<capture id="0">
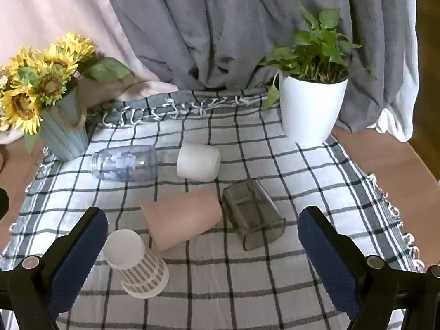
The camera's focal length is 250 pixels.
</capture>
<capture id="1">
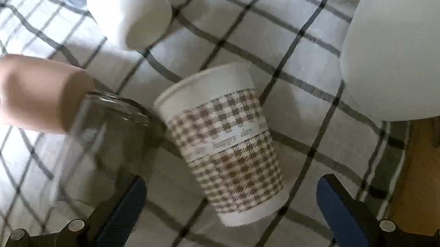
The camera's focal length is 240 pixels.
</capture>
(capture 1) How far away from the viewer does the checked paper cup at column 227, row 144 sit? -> It's about 12.9 cm away.
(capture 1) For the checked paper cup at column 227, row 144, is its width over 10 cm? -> no
